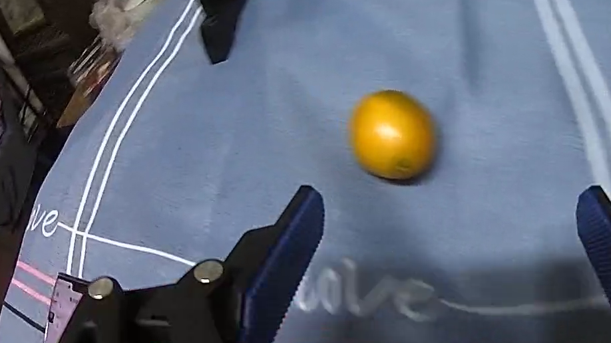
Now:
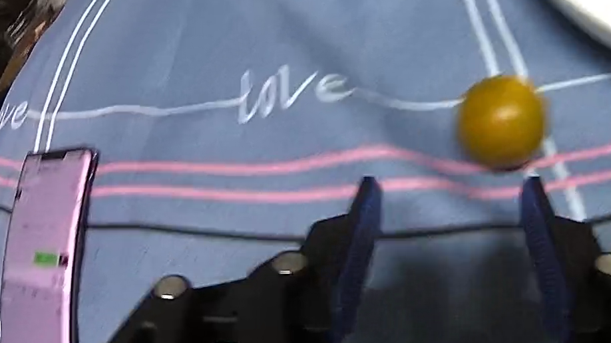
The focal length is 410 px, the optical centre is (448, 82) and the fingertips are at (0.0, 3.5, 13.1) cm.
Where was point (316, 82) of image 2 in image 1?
[396, 291]
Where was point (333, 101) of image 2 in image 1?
[420, 323]
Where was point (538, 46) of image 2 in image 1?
out of view
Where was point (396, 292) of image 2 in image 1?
out of view
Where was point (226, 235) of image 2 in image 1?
out of view
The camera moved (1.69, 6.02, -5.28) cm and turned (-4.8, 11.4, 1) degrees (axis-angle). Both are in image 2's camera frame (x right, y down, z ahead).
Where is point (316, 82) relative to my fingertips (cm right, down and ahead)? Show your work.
Same point in image 1: (396, 291)
Lens distortion: too large to triangulate
Estimated depth ~ 18.4 cm
Right of the camera ~ -6.1 cm
Down from the camera ~ 0.0 cm
From the fingertips = (right, down, depth) - fingertips = (-6.1, 0.0, 18.4) - (0.0, 3.5, 13.1) = (-6.1, -3.5, 5.3) cm
Between the fingers? no
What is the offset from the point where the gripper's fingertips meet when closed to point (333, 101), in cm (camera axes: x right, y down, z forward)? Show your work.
Same point in image 1: (420, 323)
Lens distortion: too large to triangulate
Estimated depth ~ 17.7 cm
Right of the camera = (x - centre x) * depth / focal length = (333 - 448) * 17.7 / 410 = -5.0 cm
Down from the camera = (y - centre y) * depth / focal length = (101 - 82) * 17.7 / 410 = 0.8 cm
From the fingertips = (right, down, depth) - fingertips = (-5.0, 0.8, 17.7) - (0.0, 3.5, 13.1) = (-5.0, -2.7, 4.6) cm
Between the fingers? no
